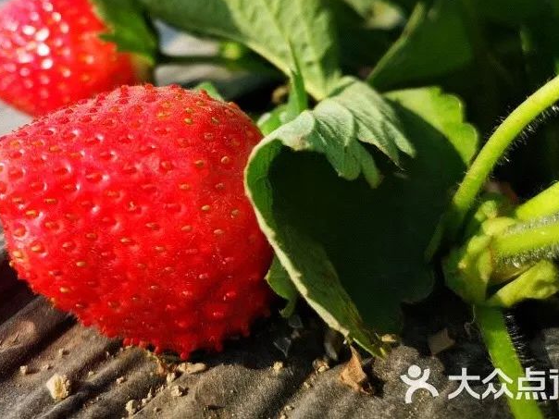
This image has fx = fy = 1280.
**Question:** width of the red strawberry at (137, 215) in centimetres?
**Answer:** Best guess: 3.7 cm.

**Question:** Using depth, how far is the green leaf at (358, 215) from the red strawberry at (137, 215) in centimetres?
**Answer:** I'd say 2.9 cm.

